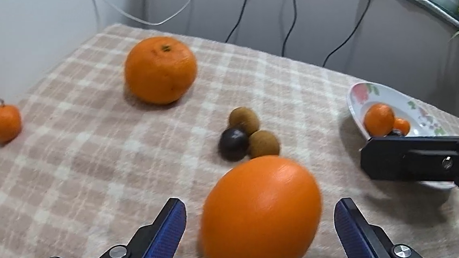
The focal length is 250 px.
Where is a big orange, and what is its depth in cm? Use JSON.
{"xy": [261, 223], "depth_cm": 10.8}
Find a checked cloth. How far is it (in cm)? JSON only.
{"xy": [82, 190], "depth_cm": 14.0}
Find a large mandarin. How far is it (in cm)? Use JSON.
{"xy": [161, 69], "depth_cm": 19.9}
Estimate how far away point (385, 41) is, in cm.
51.6
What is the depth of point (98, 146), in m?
0.169
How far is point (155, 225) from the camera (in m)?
0.091
